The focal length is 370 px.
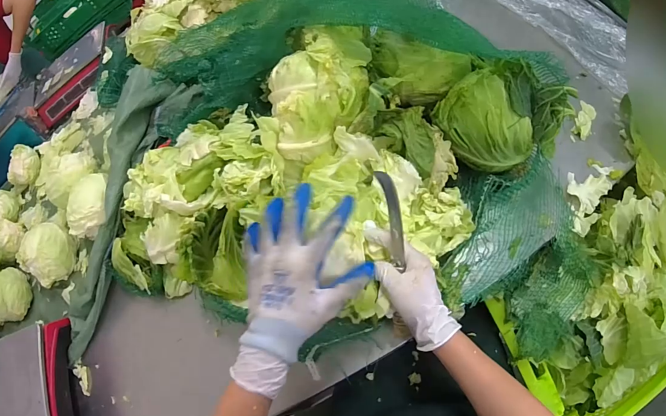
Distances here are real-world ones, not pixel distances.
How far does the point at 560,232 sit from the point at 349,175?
1.002 ft

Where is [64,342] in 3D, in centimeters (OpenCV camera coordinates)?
(-51.9, 24.8, 54.0)

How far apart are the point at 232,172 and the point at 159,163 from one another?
14.8cm

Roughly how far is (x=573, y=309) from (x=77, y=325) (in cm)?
83.7

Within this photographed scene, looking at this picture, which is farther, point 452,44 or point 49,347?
point 49,347

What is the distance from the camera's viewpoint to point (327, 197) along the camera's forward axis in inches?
18.64

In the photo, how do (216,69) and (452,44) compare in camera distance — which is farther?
(216,69)

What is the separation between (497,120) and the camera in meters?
0.426

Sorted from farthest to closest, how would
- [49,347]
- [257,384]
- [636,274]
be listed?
[49,347]
[636,274]
[257,384]

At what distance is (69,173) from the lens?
24.66 inches

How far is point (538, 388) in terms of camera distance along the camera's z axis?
46.3cm

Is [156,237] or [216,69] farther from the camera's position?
[216,69]

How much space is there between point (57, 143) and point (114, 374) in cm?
73.4

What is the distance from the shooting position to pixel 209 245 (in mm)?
520

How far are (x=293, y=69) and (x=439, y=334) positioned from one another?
39.9cm

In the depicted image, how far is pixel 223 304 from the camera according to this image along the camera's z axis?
463 mm

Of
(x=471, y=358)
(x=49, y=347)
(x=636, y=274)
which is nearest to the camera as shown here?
(x=471, y=358)

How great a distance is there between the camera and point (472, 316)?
565 mm

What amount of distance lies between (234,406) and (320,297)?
138mm

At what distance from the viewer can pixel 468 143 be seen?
0.465m

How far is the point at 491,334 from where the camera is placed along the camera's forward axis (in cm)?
54.6

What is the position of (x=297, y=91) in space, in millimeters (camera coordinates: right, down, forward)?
(-49, -164, 501)

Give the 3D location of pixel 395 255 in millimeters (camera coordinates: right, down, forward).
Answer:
(72, 53, 417)
